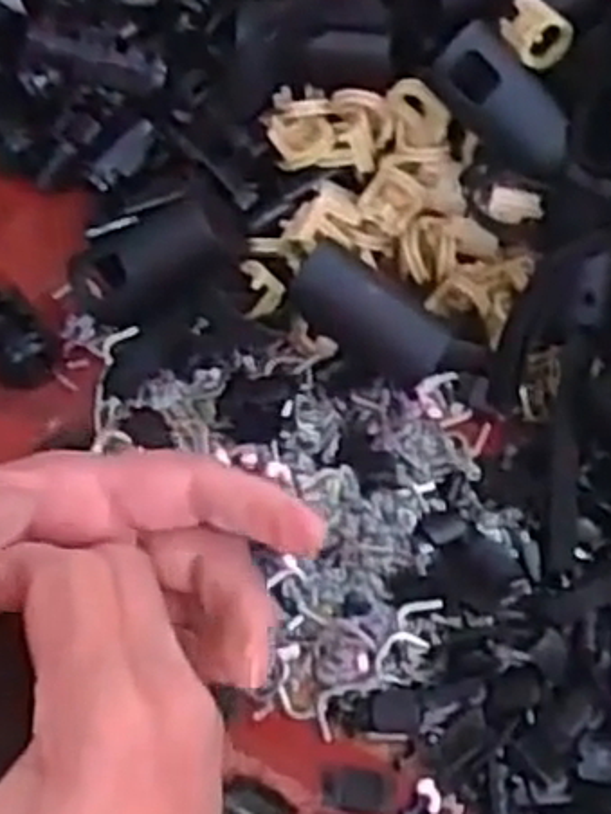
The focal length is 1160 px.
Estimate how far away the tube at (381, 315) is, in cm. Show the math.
Edges: (298, 271), (439, 365)
Physical size ≈ 6.4 cm
Size in pixels = sqrt((439 - 298)^2 + (365 - 271)^2) = 169 px
Distance = focal length * physical size / size in pixels = 1160 * 6.4 / 169 = 43.9 cm
